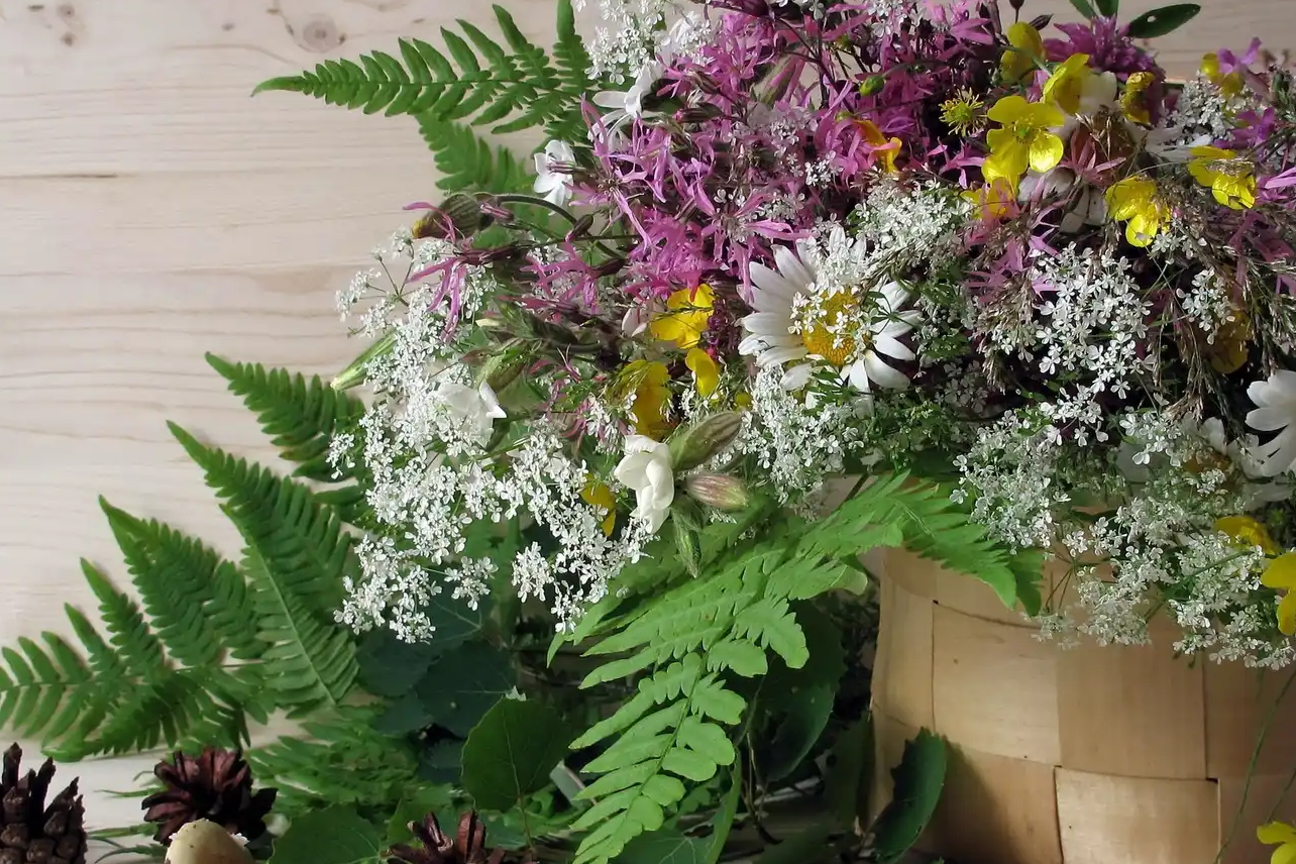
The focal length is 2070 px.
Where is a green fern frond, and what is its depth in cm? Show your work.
Position in the image: (457, 81)
Endpoints: (260, 85), (585, 81)
Size in the image = √((585 - 260)² + (85 - 81)²) = 325 px
Actual size ≈ 10.0 cm
Distance from the camera = focal length · actual size / size in the image = 2070 · 10.0 / 325 = 63.7 cm
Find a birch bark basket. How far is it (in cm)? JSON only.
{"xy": [1146, 749], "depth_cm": 54.2}
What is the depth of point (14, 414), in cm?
78.0
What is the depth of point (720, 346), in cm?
54.0
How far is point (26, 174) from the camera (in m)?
0.77
